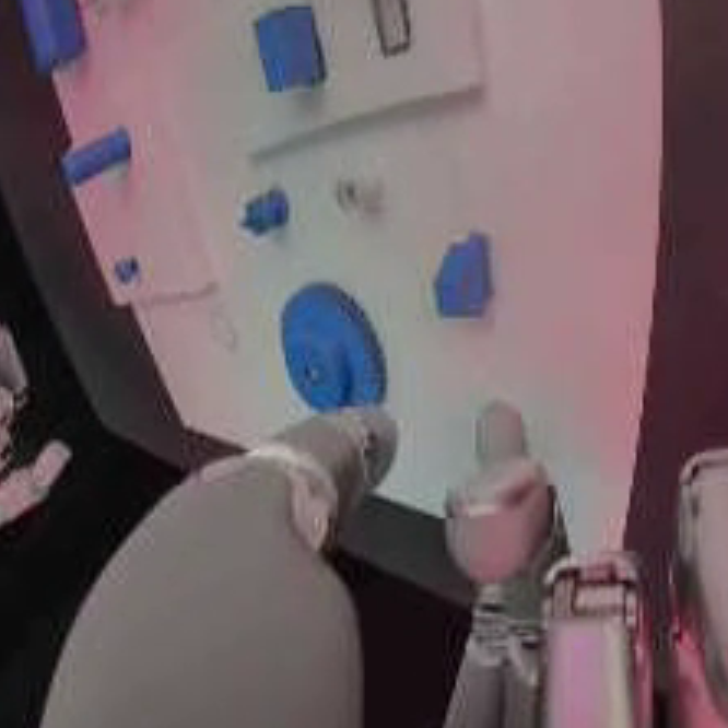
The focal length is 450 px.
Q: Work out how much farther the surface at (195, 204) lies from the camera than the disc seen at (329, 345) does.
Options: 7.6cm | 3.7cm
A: 3.7cm
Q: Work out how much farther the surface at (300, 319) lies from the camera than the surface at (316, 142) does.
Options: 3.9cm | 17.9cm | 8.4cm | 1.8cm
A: 3.9cm
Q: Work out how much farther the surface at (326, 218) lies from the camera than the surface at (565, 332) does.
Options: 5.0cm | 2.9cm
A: 5.0cm
